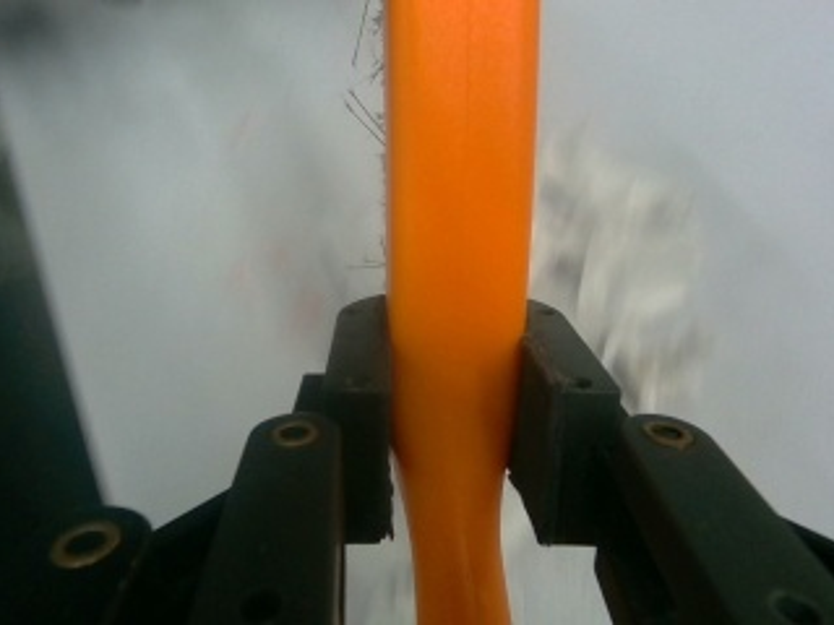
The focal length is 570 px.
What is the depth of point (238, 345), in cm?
24.5
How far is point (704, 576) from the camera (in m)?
0.050
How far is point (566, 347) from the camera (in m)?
0.087
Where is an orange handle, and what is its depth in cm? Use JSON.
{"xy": [462, 42], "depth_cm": 7.8}
